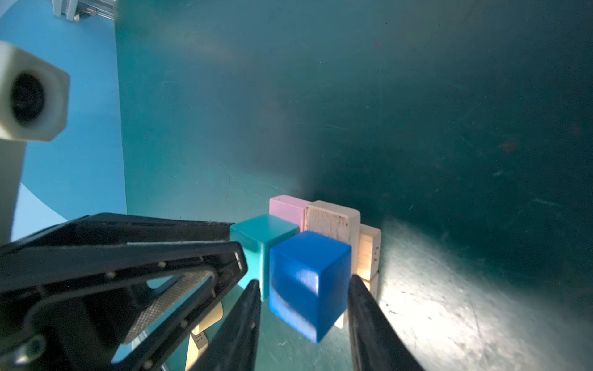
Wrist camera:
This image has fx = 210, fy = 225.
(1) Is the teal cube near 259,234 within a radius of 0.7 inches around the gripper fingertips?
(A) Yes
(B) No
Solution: B
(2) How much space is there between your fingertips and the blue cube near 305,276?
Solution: 0.5 inches
